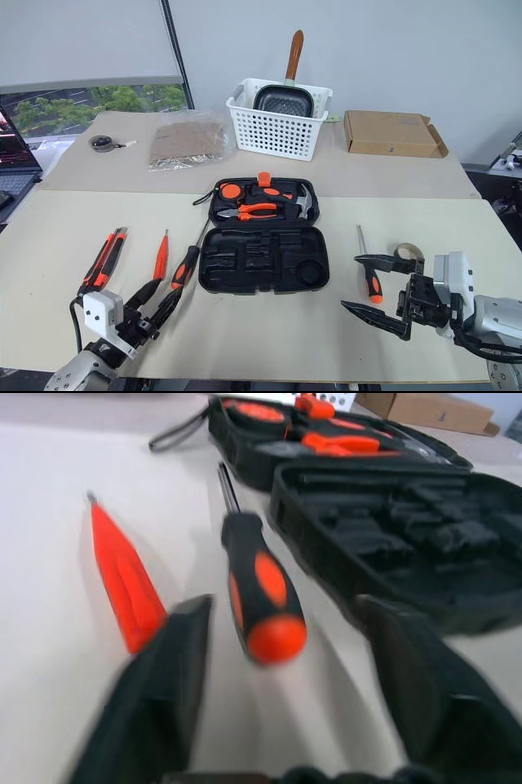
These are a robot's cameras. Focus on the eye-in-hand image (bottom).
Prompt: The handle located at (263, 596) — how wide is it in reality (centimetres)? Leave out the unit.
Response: 2.6

